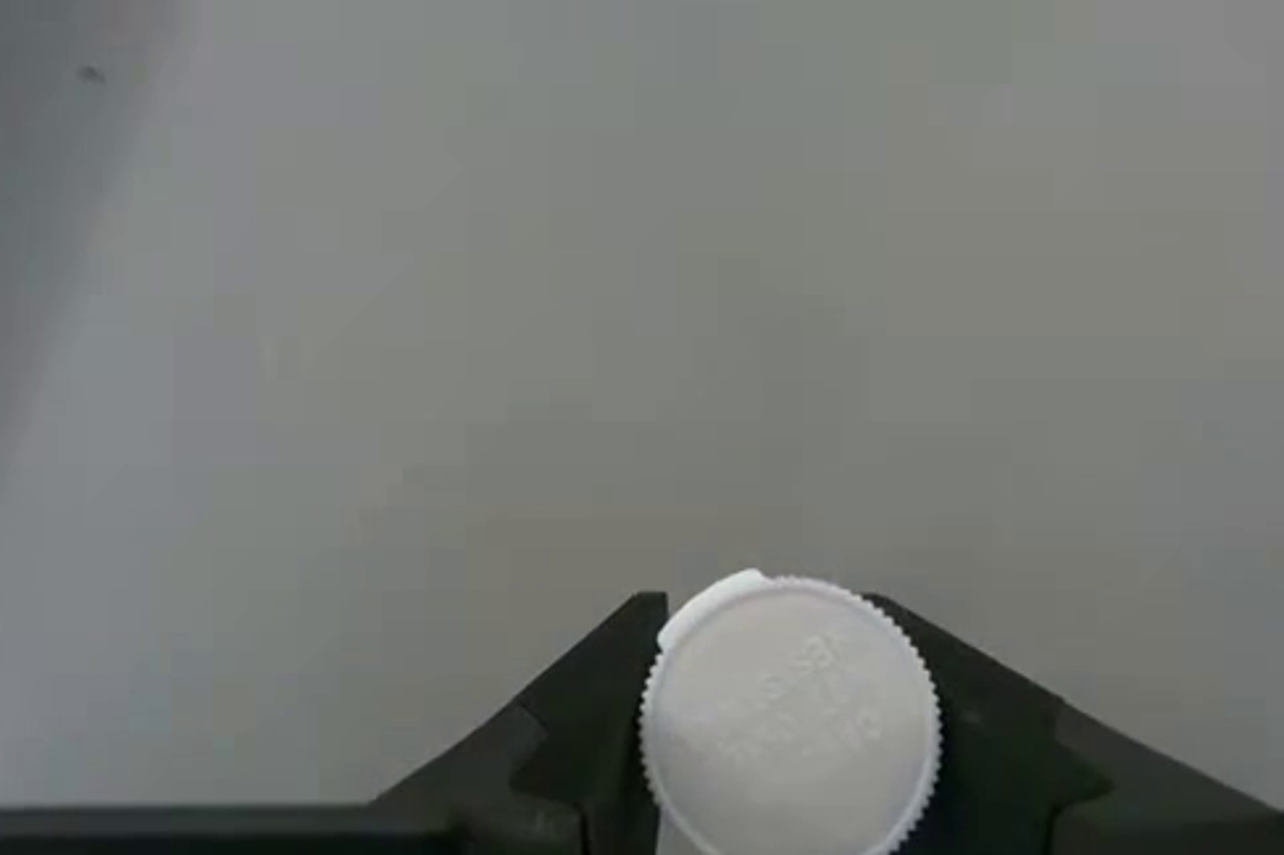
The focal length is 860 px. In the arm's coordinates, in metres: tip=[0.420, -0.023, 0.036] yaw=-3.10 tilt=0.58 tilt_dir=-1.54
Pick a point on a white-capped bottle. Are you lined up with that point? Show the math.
White-capped bottle: pixel (788, 730)
Spot straight below the gripper: (762, 631)
Gap right in the image ≈ 0.000 m
Gap up in the image ≈ -0.011 m
Image right, in the arm's axes = (cos(yaw), sin(yaw)) = (cos(-3.10), sin(-3.10)) = (-0.999, -0.042)
Image up, in the arm's axes = (-sin(yaw), cos(yaw)) = (0.042, -0.999)
Move = gap right * image right + gap up * image up = 0.000 * (-0.999, -0.042) + (-0.011) * (0.042, -0.999) = (0.000, 0.011) m
Target = tip + move = (0.420, -0.023) + (0.000, 0.011) = (0.420, -0.012) m
Length of the move = sqrt(0.000^2 + 0.011^2) = 0.011 m
Lined up (within 0.02 m)? 0.011 < 0.02, so yes
